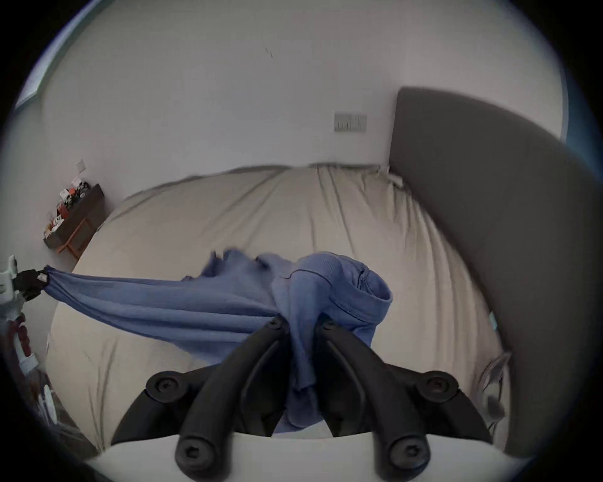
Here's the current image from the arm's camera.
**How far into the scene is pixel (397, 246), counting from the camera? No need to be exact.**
0.50 m

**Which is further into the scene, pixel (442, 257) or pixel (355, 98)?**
pixel (355, 98)

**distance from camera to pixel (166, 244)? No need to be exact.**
0.55 m

